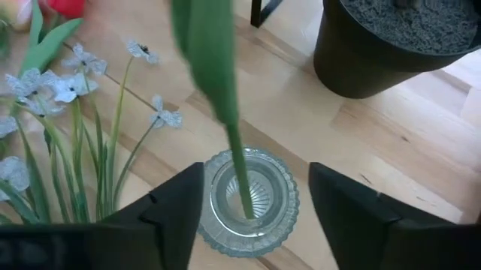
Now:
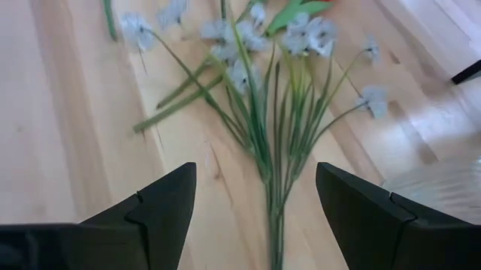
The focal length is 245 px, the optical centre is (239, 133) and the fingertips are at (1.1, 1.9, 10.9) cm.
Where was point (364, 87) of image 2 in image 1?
[154, 96]
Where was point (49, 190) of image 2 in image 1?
out of view
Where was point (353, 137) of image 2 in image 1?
[159, 162]
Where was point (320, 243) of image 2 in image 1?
out of view
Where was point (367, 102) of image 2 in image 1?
[159, 116]
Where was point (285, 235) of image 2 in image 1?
out of view
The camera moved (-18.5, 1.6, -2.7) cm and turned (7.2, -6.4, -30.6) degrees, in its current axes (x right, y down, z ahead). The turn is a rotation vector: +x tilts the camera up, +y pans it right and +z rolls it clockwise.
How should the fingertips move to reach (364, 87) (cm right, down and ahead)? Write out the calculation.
Match in image 1: (154, 96)
Lens distortion: small
Without the rotation = (154, 96) rotated by (-7.2, 6.4, 30.6) degrees = (205, 97)
Disparity in x = 205 - 364 = -159 px
Pixels from centre = 205 - 239 = -34 px
Depth = (focal length × move right - pixels from centre × move ahead) / disparity = (245 × (-18.5) - (-34) × (-2.7)) / (-159) = (-4532.5 - 91.8) / (-159) = -4624.3 / (-159) = 29.1 cm
Right of the camera ≈ 15.1 cm
Down from the camera ≈ -5.5 cm
From the fingertips = (right, down, depth) - fingertips = (15.1, -5.5, 29.1) - (1.1, 1.9, 10.9) = (14.0, -7.4, 18.2) cm
Between the fingers? no
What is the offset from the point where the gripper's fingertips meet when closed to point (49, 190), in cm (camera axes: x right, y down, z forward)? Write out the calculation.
Match in image 1: out of view, so can't triangulate
Depth by eye ≈ 19.8 cm
Right of the camera ≈ -15.6 cm
Down from the camera ≈ 4.7 cm
From the fingertips = (right, down, depth) - fingertips = (-15.6, 4.7, 19.8) - (1.1, 1.9, 10.9) = (-16.7, 2.8, 8.9) cm
Between the fingers? no
